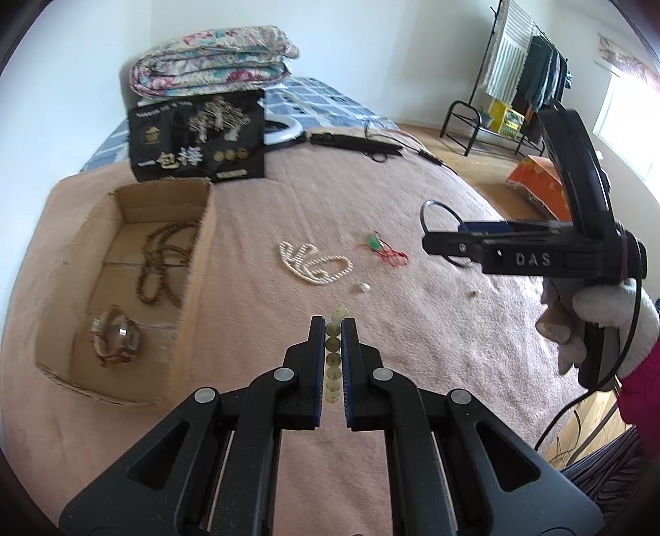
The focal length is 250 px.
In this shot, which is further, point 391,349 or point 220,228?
point 220,228

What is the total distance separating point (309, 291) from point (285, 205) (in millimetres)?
152

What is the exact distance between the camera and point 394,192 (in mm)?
430

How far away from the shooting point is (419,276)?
0.307 meters

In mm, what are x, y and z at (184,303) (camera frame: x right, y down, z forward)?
(-111, 33, 169)

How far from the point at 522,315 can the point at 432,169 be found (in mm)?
391

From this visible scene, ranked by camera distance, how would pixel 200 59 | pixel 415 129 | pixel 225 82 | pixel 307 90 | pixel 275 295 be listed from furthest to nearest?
pixel 415 129 → pixel 307 90 → pixel 225 82 → pixel 200 59 → pixel 275 295

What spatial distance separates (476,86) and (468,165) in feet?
2.190

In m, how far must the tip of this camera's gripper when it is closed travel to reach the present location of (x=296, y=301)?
0.133

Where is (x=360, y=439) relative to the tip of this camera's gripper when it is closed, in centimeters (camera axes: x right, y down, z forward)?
(2.6, 11.6, 4.5)

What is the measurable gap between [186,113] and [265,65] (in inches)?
32.71

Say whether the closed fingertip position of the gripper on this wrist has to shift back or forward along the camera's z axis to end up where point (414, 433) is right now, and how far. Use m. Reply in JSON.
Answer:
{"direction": "back", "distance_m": 0.077}

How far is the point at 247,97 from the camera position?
31.8 cm

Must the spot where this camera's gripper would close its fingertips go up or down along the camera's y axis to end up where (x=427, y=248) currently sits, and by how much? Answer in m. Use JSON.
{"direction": "up", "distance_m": 0.044}

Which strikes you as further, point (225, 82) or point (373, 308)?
point (225, 82)

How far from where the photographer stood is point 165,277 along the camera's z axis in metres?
0.245

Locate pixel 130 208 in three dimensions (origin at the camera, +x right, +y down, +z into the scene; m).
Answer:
(-0.282, -0.073, 0.275)

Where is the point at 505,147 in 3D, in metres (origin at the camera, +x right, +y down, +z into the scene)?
(2.067, -1.320, 2.261)

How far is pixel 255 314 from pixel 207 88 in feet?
3.492

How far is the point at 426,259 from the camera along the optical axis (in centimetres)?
33.0

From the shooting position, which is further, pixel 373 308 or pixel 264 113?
pixel 264 113

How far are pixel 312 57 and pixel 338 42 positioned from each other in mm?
209

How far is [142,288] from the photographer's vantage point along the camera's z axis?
0.753 feet

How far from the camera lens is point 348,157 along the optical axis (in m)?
0.502

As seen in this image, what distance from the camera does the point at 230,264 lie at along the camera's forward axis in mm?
277

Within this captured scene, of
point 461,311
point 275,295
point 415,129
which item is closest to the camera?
point 275,295

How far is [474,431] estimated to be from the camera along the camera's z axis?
0.163 ft
